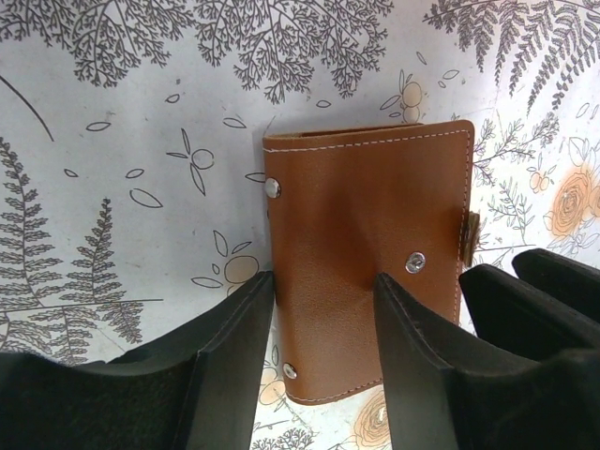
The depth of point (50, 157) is 4.3in.
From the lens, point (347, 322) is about 6.1in away.
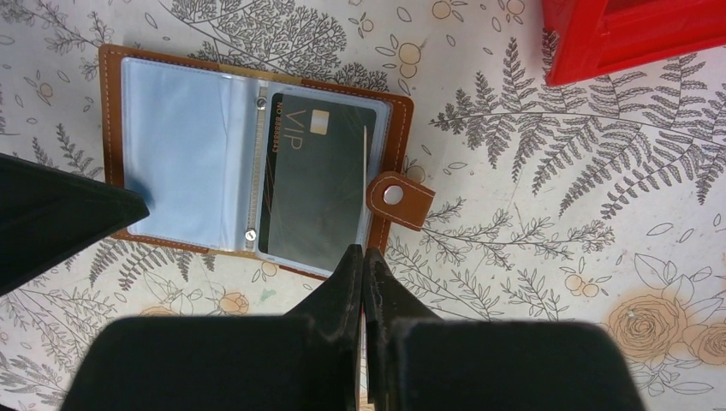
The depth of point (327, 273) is 7.9in.
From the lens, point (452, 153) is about 7.5in away.
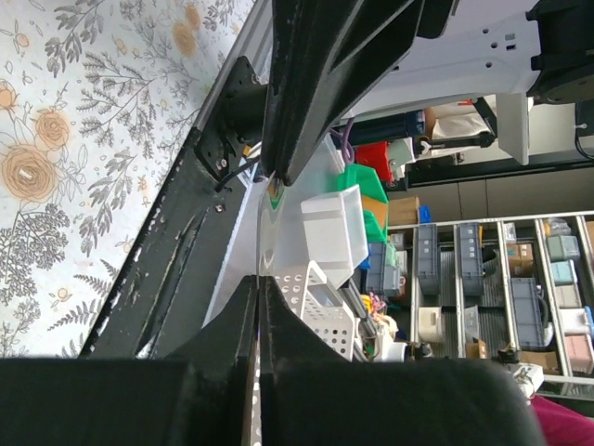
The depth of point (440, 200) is 188.5in.
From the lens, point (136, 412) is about 1.2in away.
